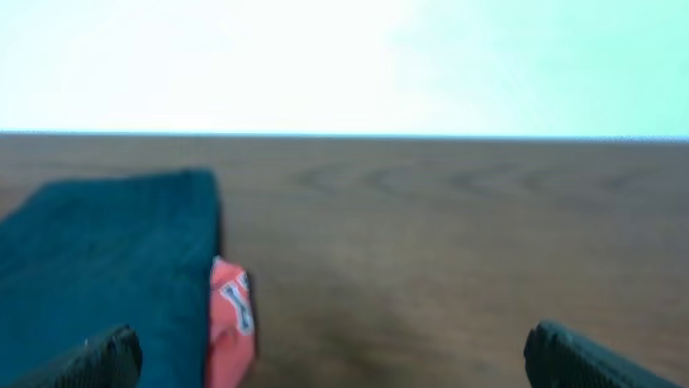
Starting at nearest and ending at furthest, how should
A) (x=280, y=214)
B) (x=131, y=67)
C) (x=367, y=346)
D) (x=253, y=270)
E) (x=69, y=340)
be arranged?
1. (x=69, y=340)
2. (x=367, y=346)
3. (x=253, y=270)
4. (x=280, y=214)
5. (x=131, y=67)

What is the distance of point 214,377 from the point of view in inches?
12.08

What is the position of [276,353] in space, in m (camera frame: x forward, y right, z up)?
(0.351, -0.059, -0.137)

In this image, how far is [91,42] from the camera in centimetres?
51.1

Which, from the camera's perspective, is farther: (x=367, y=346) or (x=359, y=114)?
(x=359, y=114)

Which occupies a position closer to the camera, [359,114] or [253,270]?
[253,270]

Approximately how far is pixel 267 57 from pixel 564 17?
364 mm

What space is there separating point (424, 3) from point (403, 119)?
0.513 ft

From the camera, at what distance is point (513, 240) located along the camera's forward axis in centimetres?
46.0

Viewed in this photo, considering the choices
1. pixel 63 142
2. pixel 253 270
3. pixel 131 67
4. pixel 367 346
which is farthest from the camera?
pixel 63 142

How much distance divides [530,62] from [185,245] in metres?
0.469

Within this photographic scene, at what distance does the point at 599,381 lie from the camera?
7.2cm

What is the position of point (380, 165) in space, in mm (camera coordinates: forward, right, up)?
(557, 48, 38)

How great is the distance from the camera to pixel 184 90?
55.5 centimetres

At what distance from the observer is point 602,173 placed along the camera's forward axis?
558mm

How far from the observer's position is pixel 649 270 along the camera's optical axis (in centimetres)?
43.2

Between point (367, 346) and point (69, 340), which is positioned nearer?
point (69, 340)

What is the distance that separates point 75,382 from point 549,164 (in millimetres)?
602

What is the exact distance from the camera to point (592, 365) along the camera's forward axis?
0.245 feet

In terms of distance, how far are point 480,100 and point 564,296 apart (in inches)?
11.07

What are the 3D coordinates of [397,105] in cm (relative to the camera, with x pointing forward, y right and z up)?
(57.2, 7.2, 12.1)

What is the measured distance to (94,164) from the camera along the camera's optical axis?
0.542 m

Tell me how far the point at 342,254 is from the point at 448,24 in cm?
30.4
